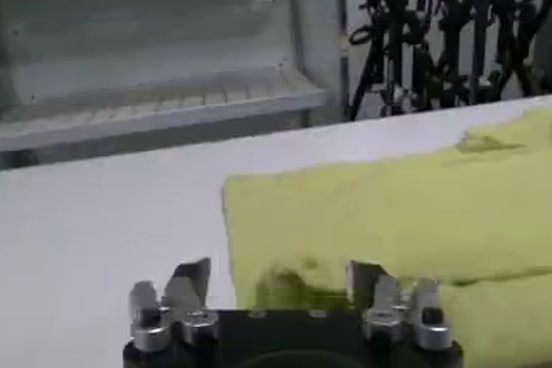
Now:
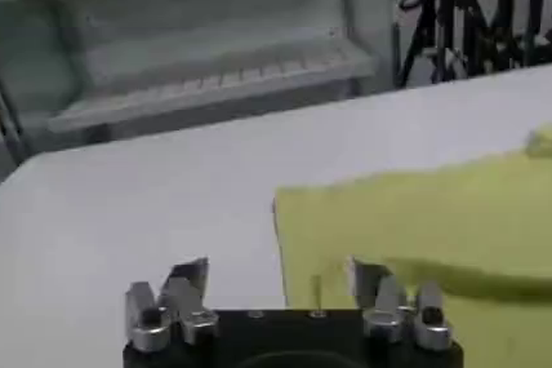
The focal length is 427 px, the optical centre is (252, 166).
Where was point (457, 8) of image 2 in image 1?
[405, 44]
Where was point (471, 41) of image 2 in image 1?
[419, 79]
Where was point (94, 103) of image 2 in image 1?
[14, 127]
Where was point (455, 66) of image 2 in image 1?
[404, 102]
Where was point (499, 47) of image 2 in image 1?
[446, 85]
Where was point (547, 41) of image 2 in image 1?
[490, 83]
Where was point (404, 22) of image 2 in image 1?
[353, 56]
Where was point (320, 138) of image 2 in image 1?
[257, 177]
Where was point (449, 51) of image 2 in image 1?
[398, 87]
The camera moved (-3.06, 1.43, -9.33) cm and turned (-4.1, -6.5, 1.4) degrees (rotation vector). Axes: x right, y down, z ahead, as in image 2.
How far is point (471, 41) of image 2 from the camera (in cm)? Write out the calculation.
Match in image 1: (419, 79)
Lens distortion: small
Without the rotation = (419, 79) rotated by (4.1, 6.5, -1.4) degrees = (479, 36)
Shift in x = 479 - 471 = 8 px, too small to triangulate
Depth ≈ 110.1 cm
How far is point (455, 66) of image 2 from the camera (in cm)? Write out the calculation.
Match in image 1: (404, 102)
Lens distortion: small
Without the rotation = (404, 102) rotated by (4.1, 6.5, -1.4) degrees = (462, 62)
Shift in x = 462 - 455 = 7 px, too small to triangulate
Depth ≈ 117.8 cm
